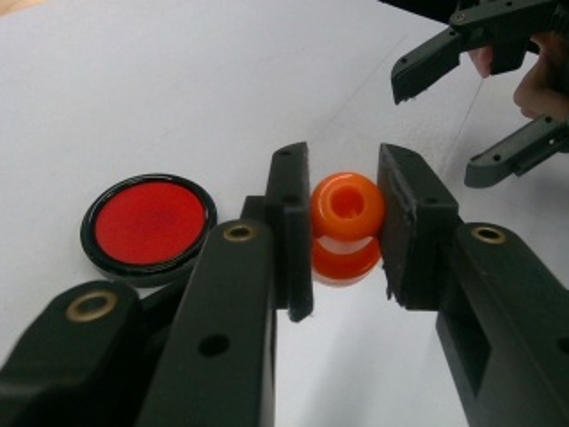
Suppose the lens faces south horizontally: is the red disc more to the west or east of the image centre? -> east
Tap the red disc on its left side, camera view. Does the red disc end up farther or closer, relative to the orange plastic stamp? -> closer
